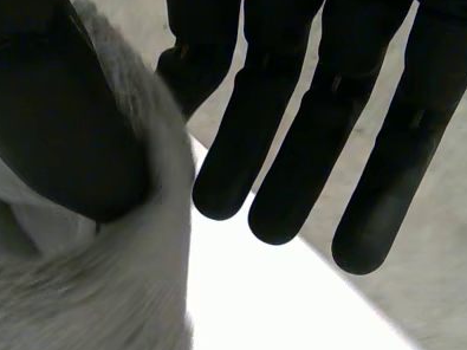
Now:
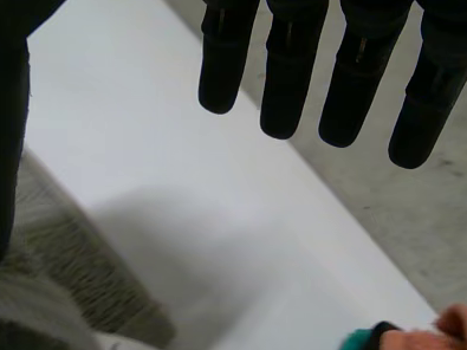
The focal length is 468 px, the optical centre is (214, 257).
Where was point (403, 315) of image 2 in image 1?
out of view
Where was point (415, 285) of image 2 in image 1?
out of view
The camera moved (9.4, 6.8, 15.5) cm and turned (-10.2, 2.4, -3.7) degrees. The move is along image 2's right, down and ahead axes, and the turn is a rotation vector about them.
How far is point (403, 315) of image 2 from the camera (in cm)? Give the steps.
In image 1: out of view, so can't triangulate
Depth ~ 43.9 cm
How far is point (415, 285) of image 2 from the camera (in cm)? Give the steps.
In image 1: out of view, so can't triangulate
Depth ~ 52.8 cm
